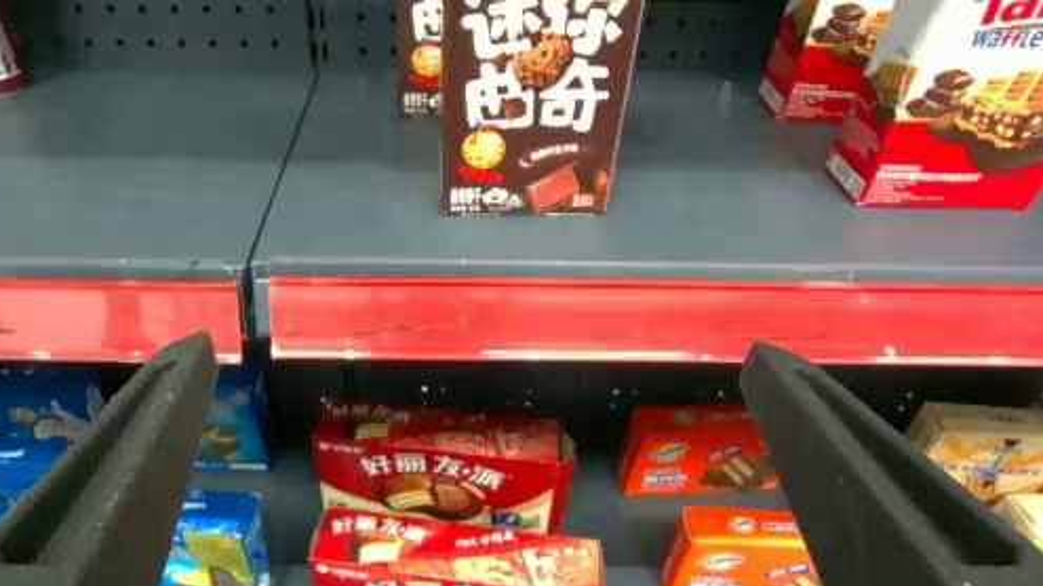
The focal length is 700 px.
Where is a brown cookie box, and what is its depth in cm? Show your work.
Pixel: (527, 106)
Endpoints: (443, 107), (624, 107)
Size in the image = 624 − 443 = 181 px
Real size ≈ 9.6 cm
Distance = focal length × real size ÷ size in the image = 700 × 9.6 ÷ 181 = 37.1 cm
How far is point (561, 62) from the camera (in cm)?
36.0
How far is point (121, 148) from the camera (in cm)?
45.8
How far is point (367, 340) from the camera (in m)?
0.371
